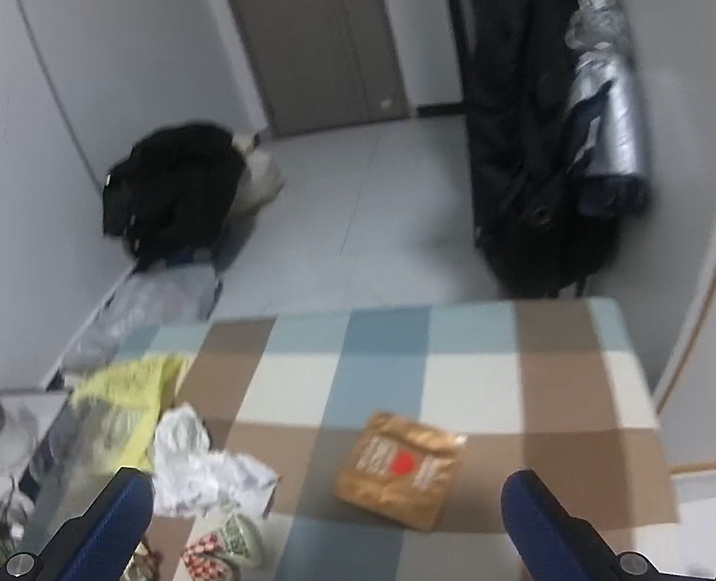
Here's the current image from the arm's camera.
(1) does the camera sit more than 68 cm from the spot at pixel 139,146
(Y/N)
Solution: Y
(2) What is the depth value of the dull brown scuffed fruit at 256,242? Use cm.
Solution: Not found
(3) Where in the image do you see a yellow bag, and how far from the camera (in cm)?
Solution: 133,403, 27 cm
